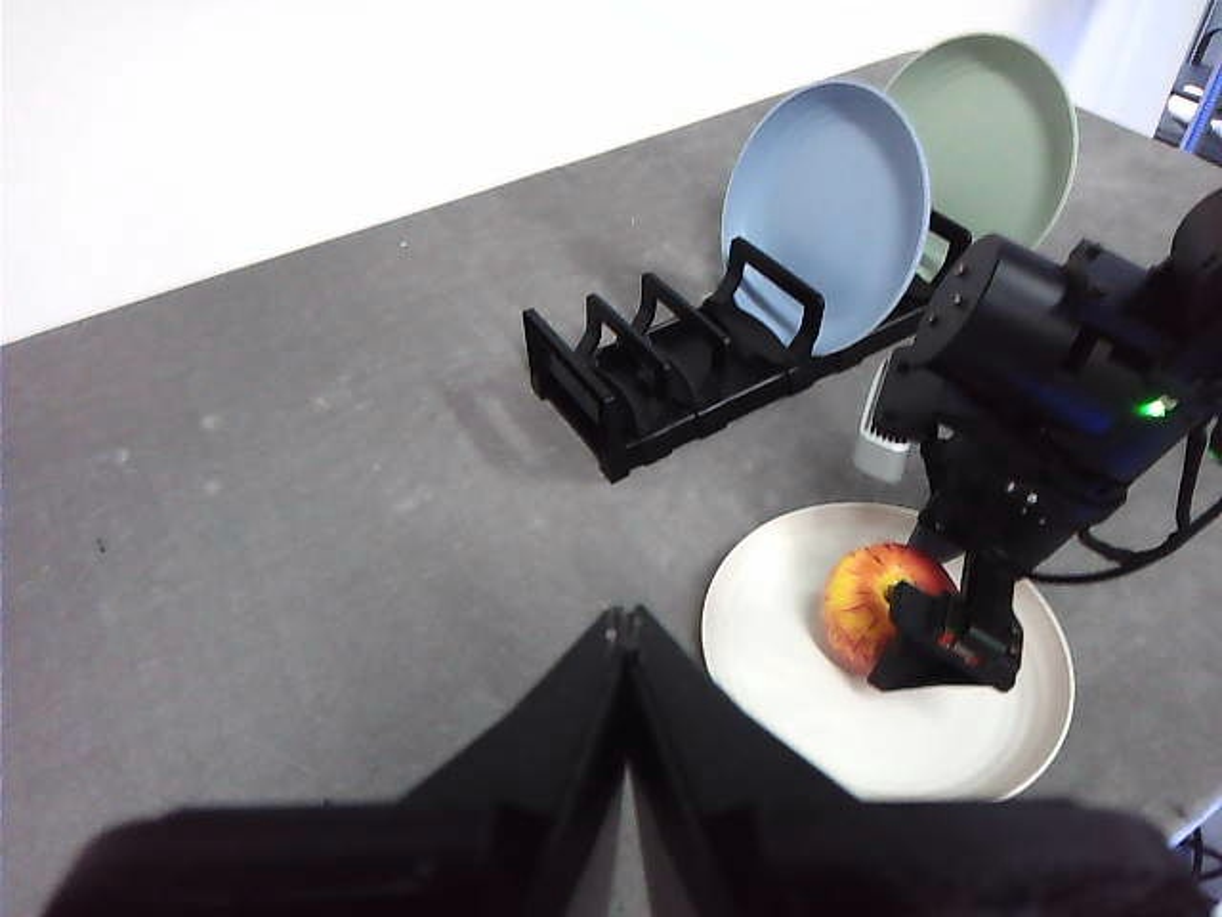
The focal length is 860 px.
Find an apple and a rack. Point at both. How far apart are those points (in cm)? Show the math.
Apple: pixel (860, 587), depth ≈ 48.0 cm
Rack: pixel (669, 383), depth ≈ 58.7 cm
Offset across the image ≈ 15.8 cm
Depth offset = 58.7 − 48.0 = 10.7 cm
Total distance = √(offset across the image² + depth offset²) = √(15.8² + 10.7²) = 19.1 cm
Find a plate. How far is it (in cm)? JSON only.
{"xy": [829, 182], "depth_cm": 66.1}
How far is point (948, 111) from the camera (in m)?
0.710
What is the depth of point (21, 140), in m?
0.650
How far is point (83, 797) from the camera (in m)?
0.462
